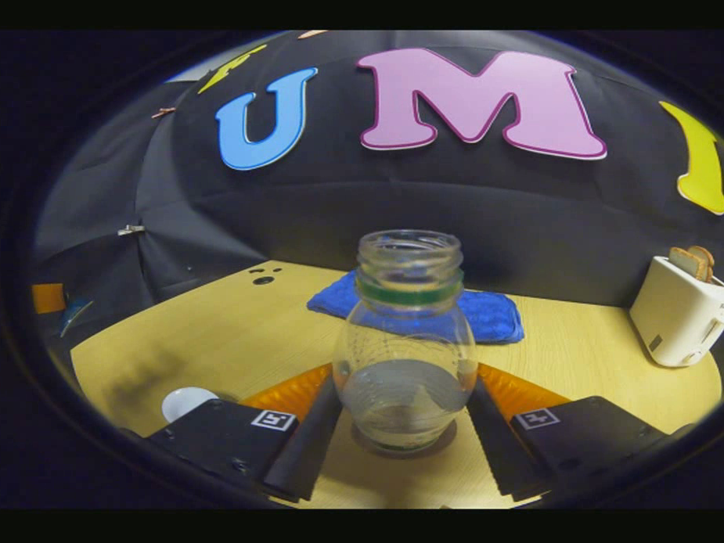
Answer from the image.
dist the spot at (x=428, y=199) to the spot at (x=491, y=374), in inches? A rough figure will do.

13 in

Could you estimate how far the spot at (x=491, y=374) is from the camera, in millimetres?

107 mm

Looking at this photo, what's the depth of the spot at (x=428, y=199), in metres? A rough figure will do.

0.36 m

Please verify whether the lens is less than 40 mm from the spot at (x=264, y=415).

Nope

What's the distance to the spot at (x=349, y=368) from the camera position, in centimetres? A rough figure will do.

10 cm

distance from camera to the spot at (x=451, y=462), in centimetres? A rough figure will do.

11 cm

